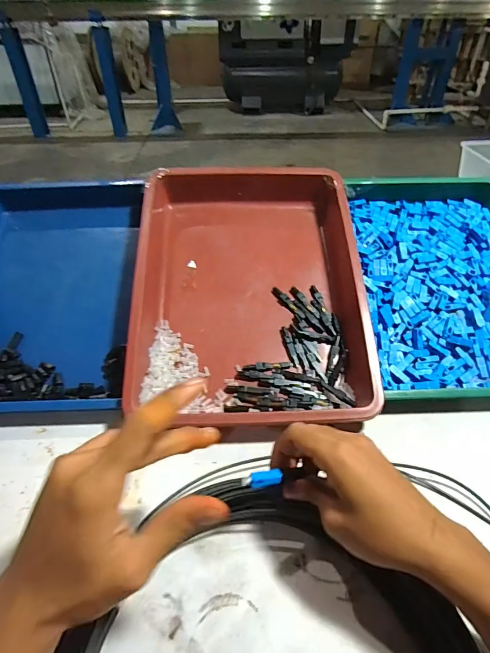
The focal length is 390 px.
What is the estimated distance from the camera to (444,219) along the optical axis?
54.2 centimetres

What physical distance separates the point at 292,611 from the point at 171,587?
95 millimetres

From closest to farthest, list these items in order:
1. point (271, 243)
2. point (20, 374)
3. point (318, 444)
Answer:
point (318, 444) < point (20, 374) < point (271, 243)

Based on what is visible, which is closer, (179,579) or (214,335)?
(179,579)

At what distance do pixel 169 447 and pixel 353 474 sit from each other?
0.417 feet

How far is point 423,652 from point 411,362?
27.2cm

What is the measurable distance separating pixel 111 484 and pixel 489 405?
1.370 feet

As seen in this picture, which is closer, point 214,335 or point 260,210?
point 214,335

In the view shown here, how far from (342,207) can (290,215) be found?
0.271 ft

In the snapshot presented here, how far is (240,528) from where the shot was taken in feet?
1.12

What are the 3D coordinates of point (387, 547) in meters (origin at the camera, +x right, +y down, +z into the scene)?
(0.092, 0.143, 0.250)

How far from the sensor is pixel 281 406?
0.42 meters

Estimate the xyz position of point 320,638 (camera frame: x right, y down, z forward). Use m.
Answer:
(0.055, 0.227, 0.281)

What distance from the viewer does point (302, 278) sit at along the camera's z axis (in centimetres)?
50.8

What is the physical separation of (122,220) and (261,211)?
7.88 inches

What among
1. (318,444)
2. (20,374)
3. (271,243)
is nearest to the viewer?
(318,444)

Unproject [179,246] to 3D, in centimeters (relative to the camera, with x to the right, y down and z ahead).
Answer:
(-8.9, -10.9, 52.5)

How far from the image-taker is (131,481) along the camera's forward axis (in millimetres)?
367

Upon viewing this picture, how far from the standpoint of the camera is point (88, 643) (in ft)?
0.83

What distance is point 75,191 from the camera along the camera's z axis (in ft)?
1.77

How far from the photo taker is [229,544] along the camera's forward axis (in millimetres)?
330

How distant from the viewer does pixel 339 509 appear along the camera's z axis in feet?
0.89

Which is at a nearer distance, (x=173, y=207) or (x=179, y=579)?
(x=179, y=579)
